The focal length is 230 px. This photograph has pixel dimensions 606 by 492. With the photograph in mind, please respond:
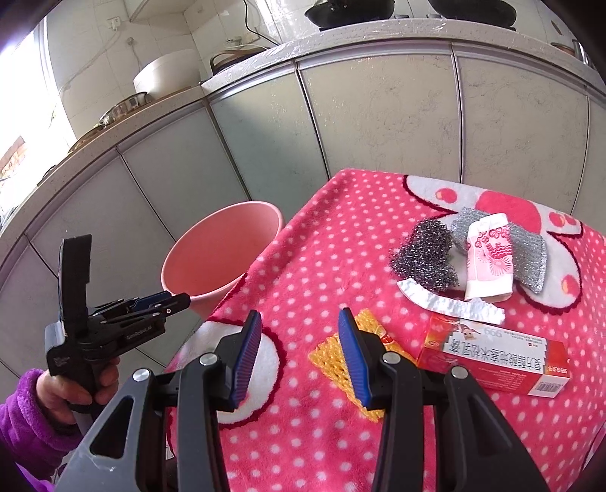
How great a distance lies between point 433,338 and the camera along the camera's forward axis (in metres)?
0.13

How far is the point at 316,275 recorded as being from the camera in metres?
0.24

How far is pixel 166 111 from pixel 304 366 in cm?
74.9

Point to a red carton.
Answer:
[496, 356]

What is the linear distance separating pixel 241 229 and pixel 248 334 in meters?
0.37

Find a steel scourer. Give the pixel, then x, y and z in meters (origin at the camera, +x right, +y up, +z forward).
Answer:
(426, 261), at (0.109, -0.004, 0.182)

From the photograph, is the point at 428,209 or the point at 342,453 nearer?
the point at 342,453

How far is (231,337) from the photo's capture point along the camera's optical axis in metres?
0.09

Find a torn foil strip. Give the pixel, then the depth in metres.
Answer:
[455,305], 0.140 metres

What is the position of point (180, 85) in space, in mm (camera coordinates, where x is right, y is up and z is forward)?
(-482, 682, 642)

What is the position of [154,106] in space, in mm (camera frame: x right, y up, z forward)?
(-431, 442, 472)

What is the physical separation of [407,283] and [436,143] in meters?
0.47

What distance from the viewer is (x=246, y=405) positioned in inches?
6.30

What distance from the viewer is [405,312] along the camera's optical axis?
18.5 centimetres

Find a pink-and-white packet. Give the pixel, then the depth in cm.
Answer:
(491, 261), 15.6 cm

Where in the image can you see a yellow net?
(333,356)

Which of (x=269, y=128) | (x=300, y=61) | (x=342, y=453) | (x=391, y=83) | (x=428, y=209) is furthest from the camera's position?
(x=269, y=128)

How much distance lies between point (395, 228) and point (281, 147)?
21.45 inches

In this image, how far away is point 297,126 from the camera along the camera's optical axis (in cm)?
59.2

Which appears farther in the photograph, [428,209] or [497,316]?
[428,209]

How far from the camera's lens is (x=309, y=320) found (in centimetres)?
20.7

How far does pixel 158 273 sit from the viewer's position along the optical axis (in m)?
0.63
